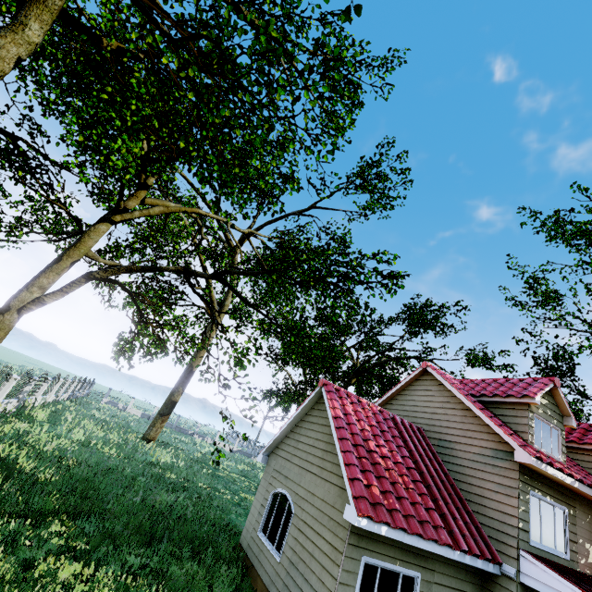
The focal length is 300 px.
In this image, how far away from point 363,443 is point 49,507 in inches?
366

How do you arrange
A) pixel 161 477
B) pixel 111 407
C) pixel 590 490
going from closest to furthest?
pixel 590 490
pixel 161 477
pixel 111 407

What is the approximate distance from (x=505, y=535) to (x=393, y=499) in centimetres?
393

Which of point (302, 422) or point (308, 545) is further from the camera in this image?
point (302, 422)

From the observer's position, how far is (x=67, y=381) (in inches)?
1032

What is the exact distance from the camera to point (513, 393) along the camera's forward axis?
34.8 feet

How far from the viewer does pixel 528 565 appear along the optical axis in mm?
7977

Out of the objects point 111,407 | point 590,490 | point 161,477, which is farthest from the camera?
point 111,407

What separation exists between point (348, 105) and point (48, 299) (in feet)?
43.5

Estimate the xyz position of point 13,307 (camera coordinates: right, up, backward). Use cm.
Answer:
(-737, -30, -772)

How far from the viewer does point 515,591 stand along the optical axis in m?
7.90

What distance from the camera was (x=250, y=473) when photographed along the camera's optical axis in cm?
3030

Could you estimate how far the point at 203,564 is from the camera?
29.2ft

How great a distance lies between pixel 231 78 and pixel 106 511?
13.1 m

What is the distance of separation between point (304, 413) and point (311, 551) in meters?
4.44

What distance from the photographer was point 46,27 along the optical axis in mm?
5672

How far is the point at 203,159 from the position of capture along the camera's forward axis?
6656mm

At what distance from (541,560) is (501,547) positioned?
900 millimetres

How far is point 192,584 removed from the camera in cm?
761

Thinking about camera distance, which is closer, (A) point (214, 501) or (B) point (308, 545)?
(B) point (308, 545)

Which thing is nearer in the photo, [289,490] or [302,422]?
[289,490]

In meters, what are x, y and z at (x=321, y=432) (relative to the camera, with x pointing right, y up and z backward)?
(0.89, -4.75, -10.30)

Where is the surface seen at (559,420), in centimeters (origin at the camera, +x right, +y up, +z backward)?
(954, -451, -1073)
